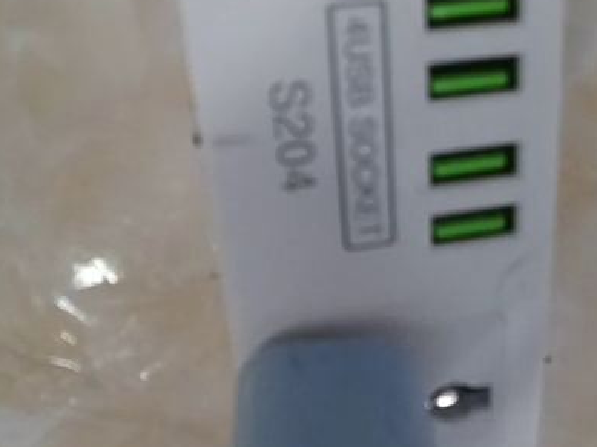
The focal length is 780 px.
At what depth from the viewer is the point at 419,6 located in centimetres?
9.3

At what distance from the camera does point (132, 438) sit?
0.513 ft

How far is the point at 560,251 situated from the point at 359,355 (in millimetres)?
63

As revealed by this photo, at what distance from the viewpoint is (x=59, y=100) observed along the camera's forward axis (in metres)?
0.123

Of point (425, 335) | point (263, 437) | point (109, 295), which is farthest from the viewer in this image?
point (109, 295)

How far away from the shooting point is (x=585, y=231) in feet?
0.480

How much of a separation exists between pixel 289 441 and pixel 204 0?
5.2cm

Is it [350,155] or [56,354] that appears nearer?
[350,155]

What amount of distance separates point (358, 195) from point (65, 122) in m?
0.052

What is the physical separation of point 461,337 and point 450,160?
1.15 inches

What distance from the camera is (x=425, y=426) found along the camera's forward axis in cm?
9.7

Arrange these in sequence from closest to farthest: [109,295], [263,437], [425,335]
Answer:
[263,437] → [425,335] → [109,295]

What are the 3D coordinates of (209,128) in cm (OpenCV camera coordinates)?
(-1.1, -1.2, 9.7)

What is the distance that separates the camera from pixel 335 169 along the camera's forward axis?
0.101m

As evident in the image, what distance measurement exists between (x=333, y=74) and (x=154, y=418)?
8.9 centimetres

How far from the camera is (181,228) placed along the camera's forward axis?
0.136 metres

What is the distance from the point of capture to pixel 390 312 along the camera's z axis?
0.369 feet

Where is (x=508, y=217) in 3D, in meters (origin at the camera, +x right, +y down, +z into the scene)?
(0.030, -0.001, 0.108)

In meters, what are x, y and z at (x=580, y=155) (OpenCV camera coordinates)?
(0.052, -0.012, 0.139)

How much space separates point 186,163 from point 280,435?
0.182ft

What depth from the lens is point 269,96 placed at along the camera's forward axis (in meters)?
0.096

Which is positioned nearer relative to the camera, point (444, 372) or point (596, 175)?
point (444, 372)

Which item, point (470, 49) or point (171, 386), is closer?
point (470, 49)
